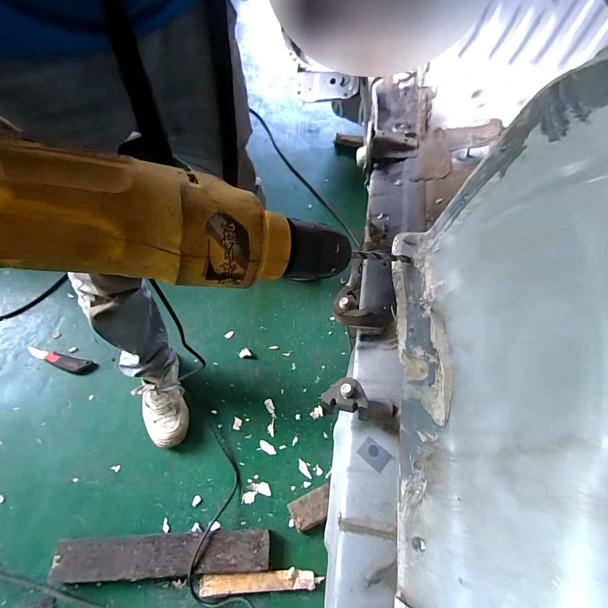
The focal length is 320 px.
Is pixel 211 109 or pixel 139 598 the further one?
pixel 139 598

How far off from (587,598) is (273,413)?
2.714 ft

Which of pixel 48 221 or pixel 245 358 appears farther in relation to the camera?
pixel 245 358

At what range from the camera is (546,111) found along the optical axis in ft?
0.535

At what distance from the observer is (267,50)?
5.157ft

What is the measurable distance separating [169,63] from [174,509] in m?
0.899

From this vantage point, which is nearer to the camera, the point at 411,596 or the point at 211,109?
the point at 411,596

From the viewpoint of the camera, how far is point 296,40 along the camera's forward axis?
75.0cm

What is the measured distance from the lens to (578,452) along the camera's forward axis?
4.74 inches

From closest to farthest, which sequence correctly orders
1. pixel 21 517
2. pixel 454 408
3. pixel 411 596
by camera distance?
pixel 411 596 < pixel 454 408 < pixel 21 517

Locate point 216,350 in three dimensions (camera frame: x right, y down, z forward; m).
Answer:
(-0.261, 0.138, 0.964)

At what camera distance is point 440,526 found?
0.171 meters

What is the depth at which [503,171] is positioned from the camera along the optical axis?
0.185 m

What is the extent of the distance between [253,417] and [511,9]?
1065 millimetres

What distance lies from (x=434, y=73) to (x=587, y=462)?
0.814 m

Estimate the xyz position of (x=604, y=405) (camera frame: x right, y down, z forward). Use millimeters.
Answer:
(111, 37, 119)

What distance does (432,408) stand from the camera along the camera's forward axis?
0.201 metres

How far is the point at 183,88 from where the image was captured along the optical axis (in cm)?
45.9

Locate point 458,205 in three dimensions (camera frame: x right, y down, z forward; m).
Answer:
(0.110, -0.070, 0.229)

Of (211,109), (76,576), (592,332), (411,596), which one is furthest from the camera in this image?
(76,576)

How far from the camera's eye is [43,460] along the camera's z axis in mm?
831

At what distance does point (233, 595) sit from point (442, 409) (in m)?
0.784

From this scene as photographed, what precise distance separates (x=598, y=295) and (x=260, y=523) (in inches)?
33.99
